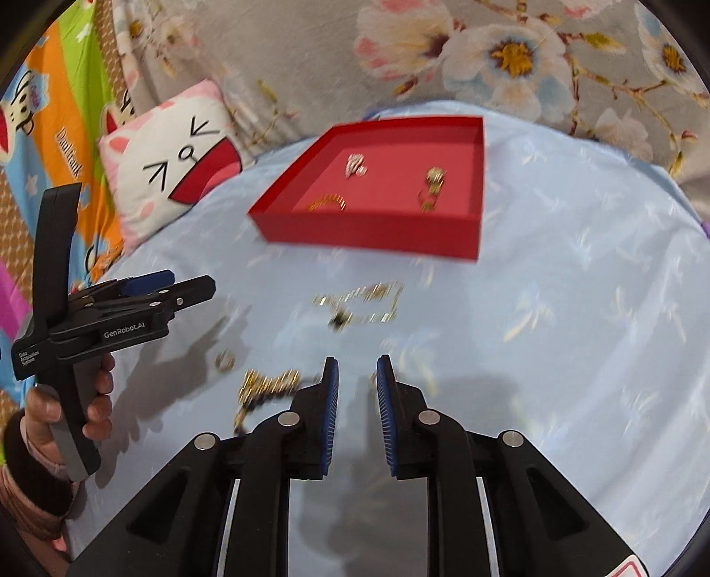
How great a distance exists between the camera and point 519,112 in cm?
31.2

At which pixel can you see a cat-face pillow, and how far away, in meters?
[173, 164], 0.437 meters

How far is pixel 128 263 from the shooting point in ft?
1.42

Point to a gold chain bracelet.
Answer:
(359, 304)

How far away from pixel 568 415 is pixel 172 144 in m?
0.73

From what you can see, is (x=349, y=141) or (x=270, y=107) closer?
(x=349, y=141)

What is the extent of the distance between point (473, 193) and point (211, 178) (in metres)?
0.52

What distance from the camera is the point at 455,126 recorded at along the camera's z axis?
321mm

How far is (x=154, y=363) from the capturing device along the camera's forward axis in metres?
0.22

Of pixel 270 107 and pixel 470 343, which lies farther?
pixel 270 107

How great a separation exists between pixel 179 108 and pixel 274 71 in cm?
25.1

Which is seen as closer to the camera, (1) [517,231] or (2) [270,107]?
(1) [517,231]

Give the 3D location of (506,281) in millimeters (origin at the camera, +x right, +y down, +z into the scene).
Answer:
(119, -14, 196)

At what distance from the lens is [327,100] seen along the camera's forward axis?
437 millimetres

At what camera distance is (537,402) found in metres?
0.13

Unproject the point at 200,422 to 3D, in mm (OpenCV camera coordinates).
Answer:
(-118, 93, 168)

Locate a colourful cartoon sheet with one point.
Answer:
[58, 111]

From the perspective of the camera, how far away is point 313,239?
27.5 centimetres

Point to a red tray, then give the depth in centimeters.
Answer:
(368, 231), 23.7 centimeters

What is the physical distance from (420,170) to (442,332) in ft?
0.79

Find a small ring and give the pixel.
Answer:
(225, 361)

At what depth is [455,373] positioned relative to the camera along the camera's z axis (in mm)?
158
